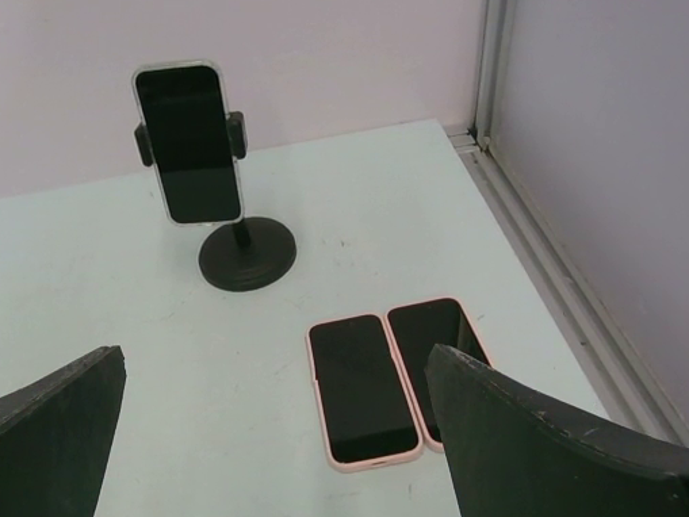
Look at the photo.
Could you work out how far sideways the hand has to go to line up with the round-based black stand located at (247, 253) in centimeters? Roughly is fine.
3cm left
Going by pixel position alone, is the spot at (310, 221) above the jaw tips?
yes
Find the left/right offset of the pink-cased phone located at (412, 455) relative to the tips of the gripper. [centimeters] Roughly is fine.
10cm right
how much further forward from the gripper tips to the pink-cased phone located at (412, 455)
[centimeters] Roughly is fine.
8cm
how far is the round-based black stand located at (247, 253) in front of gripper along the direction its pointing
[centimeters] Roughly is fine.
32cm
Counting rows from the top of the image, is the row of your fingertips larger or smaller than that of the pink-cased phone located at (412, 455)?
smaller
